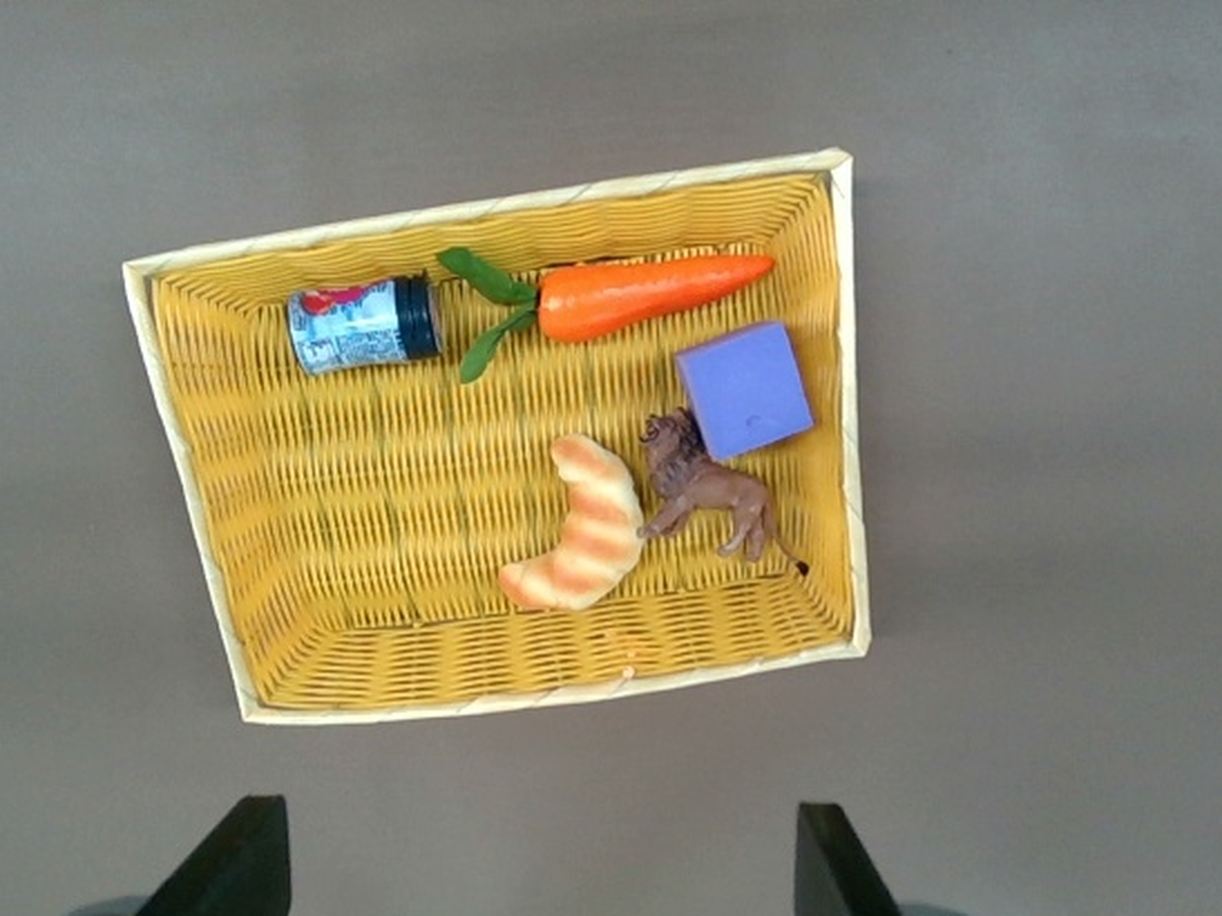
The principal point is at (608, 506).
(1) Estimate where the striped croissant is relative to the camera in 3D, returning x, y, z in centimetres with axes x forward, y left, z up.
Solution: [52.6, 0.5, -2.4]
